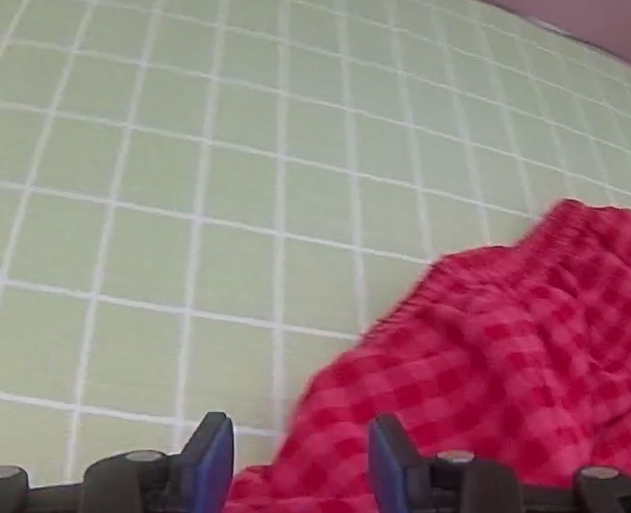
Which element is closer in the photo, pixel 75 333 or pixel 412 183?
pixel 75 333

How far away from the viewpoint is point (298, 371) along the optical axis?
24.5 cm

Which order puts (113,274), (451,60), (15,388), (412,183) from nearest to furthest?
1. (15,388)
2. (113,274)
3. (412,183)
4. (451,60)

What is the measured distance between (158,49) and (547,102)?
0.248 m

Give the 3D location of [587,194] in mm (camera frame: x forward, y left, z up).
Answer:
(368, -162, 37)

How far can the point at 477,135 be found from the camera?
35.8cm

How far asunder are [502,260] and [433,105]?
0.374 ft

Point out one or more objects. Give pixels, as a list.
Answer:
- red garment (499, 383)

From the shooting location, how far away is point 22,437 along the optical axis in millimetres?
196

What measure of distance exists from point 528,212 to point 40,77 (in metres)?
0.254

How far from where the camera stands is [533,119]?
0.387 metres

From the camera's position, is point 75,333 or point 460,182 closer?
point 75,333

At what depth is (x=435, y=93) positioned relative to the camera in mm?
363

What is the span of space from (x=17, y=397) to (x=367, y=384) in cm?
12.1

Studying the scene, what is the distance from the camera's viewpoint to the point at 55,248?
235 mm

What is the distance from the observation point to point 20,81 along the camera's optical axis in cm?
26.9

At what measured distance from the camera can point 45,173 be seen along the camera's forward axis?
0.819 ft

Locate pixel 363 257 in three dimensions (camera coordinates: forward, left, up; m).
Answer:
(0.283, -0.020, 0.000)
